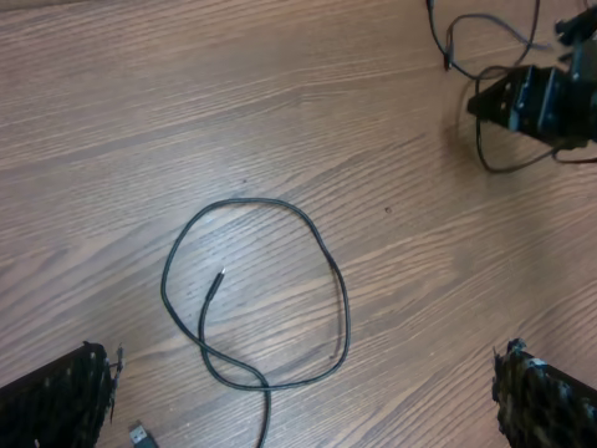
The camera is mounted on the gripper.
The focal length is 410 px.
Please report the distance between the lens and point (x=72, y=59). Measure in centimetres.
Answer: Approx. 42.9 cm
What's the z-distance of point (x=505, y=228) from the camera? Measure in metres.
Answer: Approx. 0.551 m
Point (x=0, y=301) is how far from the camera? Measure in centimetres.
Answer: Approx. 37.1 cm
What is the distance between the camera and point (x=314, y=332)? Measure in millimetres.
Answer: Approx. 448 mm
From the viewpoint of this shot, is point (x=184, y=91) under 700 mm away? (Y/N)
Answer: Y
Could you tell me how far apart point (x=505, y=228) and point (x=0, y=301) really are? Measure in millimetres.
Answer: Approx. 590 mm
